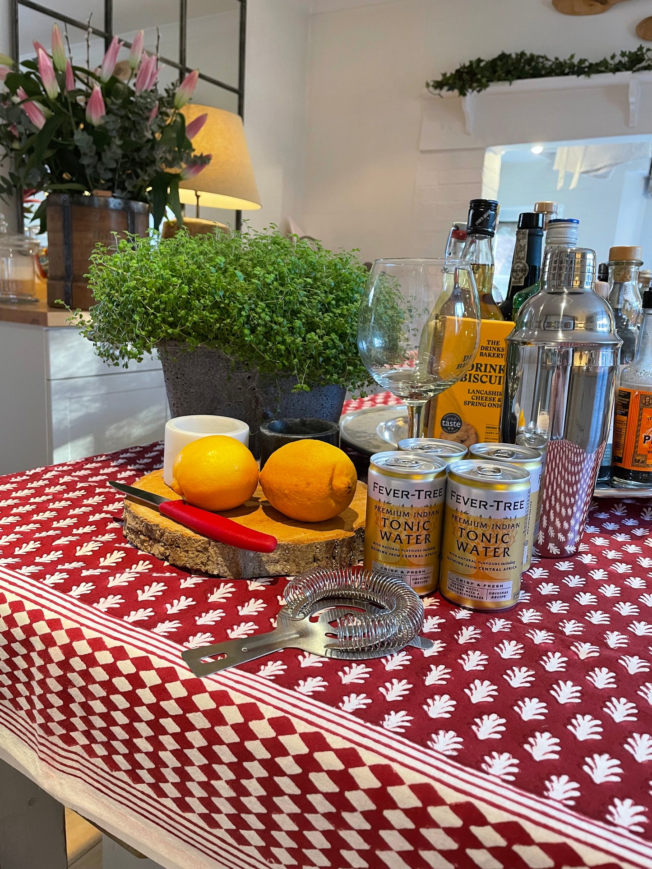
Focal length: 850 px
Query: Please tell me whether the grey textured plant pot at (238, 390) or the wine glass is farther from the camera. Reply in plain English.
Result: The grey textured plant pot is more distant.
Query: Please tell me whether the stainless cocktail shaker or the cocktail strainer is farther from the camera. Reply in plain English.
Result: The stainless cocktail shaker is more distant.
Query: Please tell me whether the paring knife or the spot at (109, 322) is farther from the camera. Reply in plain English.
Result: The spot at (109, 322) is more distant.
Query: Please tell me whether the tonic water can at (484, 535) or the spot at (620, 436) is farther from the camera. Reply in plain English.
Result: The spot at (620, 436) is more distant.
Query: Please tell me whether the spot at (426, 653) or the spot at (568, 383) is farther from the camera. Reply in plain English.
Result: The spot at (568, 383) is more distant.
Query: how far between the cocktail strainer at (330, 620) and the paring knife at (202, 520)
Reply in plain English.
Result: That's roughly 0.114 m.
